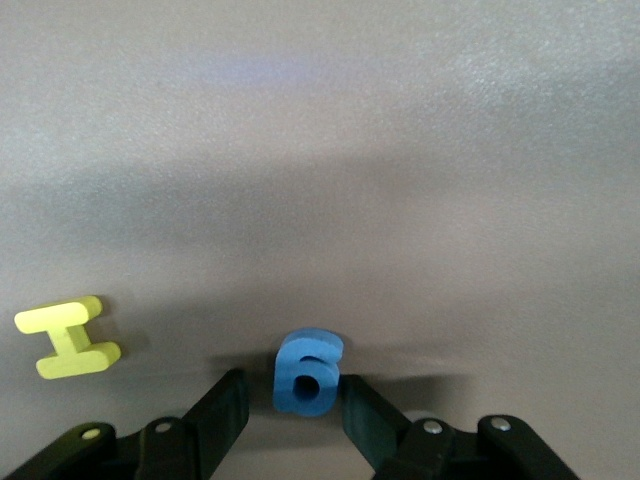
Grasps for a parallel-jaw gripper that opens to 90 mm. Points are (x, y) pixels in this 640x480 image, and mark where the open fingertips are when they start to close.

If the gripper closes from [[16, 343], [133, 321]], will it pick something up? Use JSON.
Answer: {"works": true}

